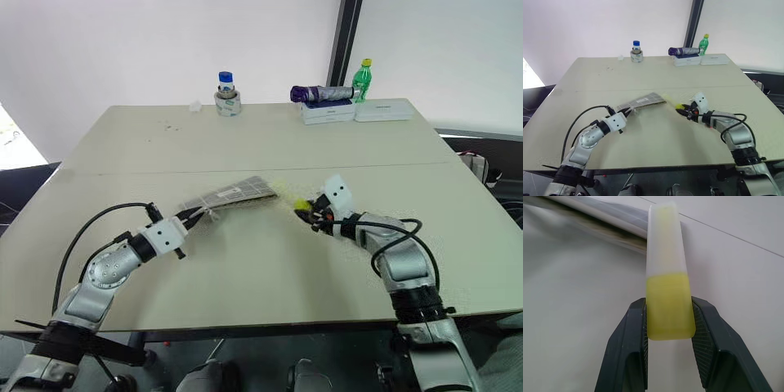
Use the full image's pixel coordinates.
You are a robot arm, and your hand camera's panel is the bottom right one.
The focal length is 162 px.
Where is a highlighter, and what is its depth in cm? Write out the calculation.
Location: (666, 273)
Opposite edges: (646, 272), (686, 270)
Apparent size = √((686 − 646)² + (272 − 270)²) = 40 px
Physical size ≈ 2.4 cm
Depth = focal length × physical size ÷ apparent size = 162 × 2.4 ÷ 40 = 9.7 cm
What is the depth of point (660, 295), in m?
0.088
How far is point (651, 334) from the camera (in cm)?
8.1
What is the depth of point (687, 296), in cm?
8.6
